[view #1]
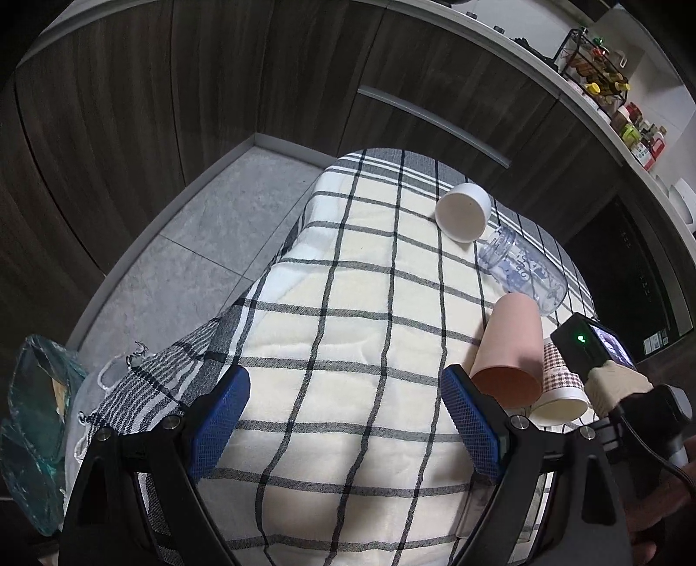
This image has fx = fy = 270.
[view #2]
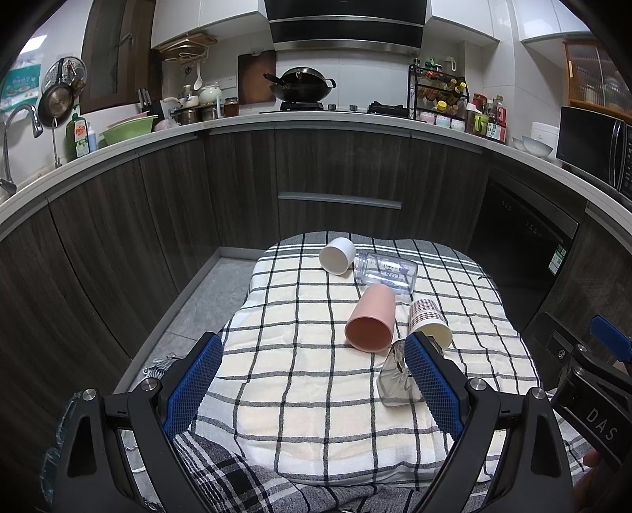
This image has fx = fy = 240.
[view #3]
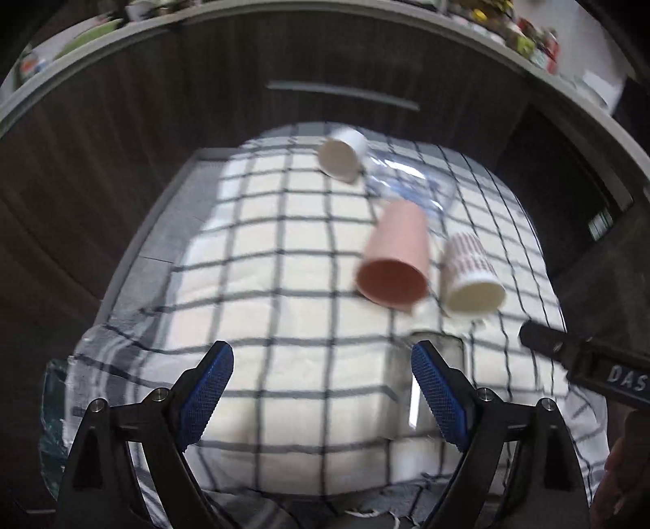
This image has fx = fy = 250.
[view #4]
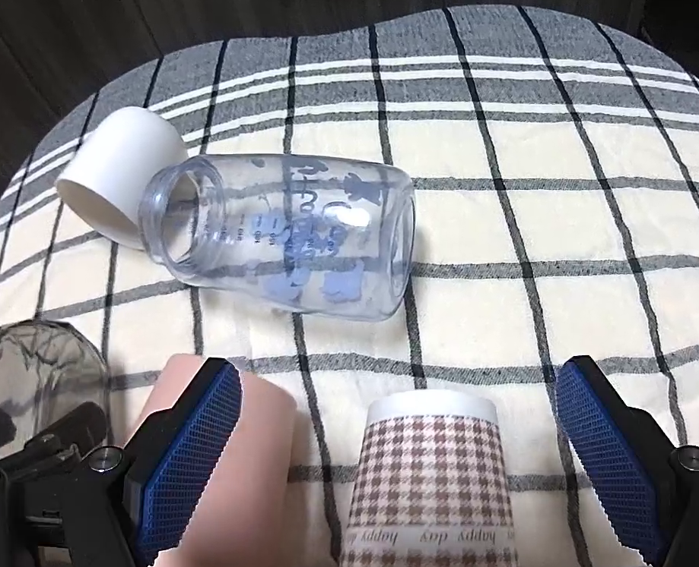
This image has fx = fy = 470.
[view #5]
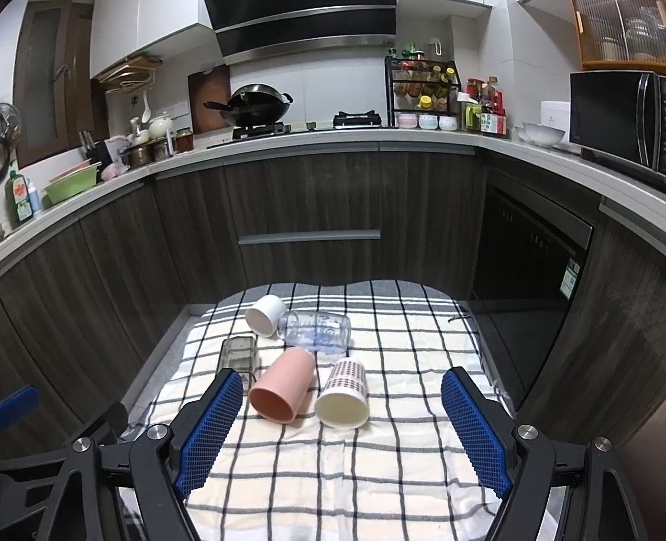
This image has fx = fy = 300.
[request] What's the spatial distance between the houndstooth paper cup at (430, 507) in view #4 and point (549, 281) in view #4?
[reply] 13.1 centimeters.
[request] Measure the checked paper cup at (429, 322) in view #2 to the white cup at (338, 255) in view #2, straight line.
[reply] 23.5 centimeters.
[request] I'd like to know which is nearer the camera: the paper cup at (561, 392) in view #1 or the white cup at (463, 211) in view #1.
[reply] The paper cup.
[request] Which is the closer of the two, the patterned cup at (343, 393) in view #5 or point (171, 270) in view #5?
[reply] The patterned cup at (343, 393) in view #5.
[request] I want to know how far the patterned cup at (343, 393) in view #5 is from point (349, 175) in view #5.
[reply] 84.4 centimeters.
